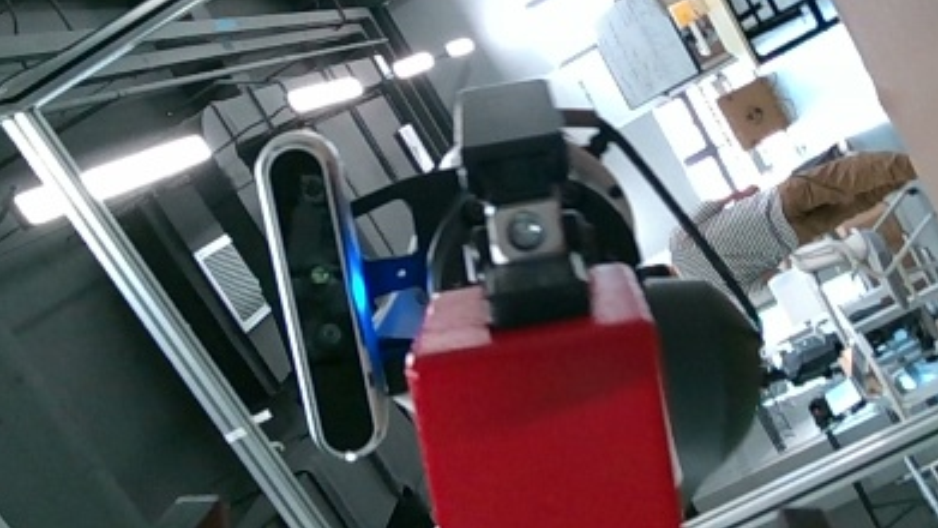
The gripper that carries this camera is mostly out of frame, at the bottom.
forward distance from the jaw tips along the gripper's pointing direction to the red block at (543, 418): 3.8 centimeters.
